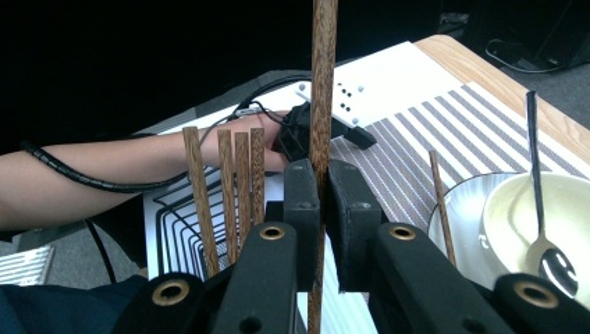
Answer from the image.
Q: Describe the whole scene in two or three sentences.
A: A black gripper holds a brown wooden stick upright over a table, with more sticks standing by a black wire rack. A striped mat and some dishes are on the right. A person's bare arm, with black cables and a dark device near the hand, reaches in from the left.
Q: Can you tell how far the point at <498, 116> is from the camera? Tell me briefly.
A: Depth: 41.0 cm.
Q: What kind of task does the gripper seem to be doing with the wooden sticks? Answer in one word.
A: Sorting
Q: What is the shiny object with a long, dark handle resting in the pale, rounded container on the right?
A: It is a metal spoon.
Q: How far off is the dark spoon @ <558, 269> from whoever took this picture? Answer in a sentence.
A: The dark spoon @ <558, 269> sits about 25.4 cm away.
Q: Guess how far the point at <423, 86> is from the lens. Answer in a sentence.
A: Its depth is about 46.9 cm.
